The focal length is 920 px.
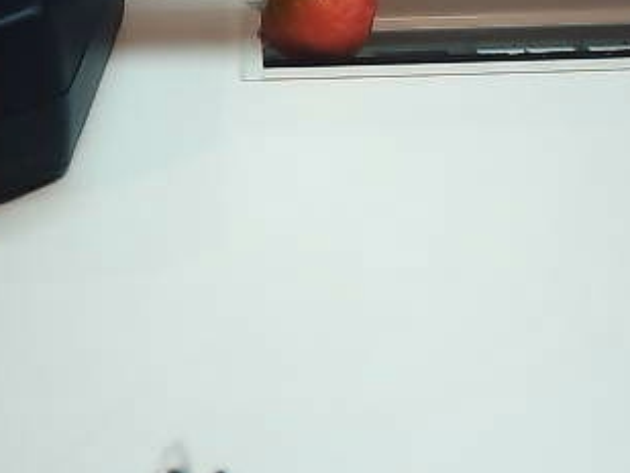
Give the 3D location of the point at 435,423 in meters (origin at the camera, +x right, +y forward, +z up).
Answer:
(0.040, 0.321, -0.062)

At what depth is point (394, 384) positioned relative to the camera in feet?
1.103

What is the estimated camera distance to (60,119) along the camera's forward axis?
17.29 inches

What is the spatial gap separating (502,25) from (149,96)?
0.246m

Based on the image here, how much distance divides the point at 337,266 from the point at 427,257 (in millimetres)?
39

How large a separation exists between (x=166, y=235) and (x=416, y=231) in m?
0.112

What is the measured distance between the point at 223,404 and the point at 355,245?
0.108m

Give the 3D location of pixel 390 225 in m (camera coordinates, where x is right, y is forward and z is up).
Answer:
(0.034, 0.419, 0.005)

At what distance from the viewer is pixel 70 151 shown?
45.8 cm

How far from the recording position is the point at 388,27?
0.614 m

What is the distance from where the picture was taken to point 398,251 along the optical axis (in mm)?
402

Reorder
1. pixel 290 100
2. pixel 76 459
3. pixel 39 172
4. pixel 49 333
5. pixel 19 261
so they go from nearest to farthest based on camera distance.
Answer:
pixel 76 459
pixel 49 333
pixel 19 261
pixel 39 172
pixel 290 100

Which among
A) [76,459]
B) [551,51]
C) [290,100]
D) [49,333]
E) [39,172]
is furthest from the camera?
[551,51]

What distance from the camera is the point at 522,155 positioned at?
1.538ft

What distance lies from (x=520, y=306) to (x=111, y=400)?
0.527 feet

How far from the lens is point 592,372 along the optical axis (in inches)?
13.48

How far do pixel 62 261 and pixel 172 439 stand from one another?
11.7cm

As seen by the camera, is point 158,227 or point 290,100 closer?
point 158,227

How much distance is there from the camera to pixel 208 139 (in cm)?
48.5

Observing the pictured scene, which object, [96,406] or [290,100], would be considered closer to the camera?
[96,406]

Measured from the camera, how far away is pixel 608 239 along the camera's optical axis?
1.342ft

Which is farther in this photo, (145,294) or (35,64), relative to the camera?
(35,64)

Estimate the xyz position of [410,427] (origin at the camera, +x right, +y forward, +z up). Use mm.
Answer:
(32, 321, -63)
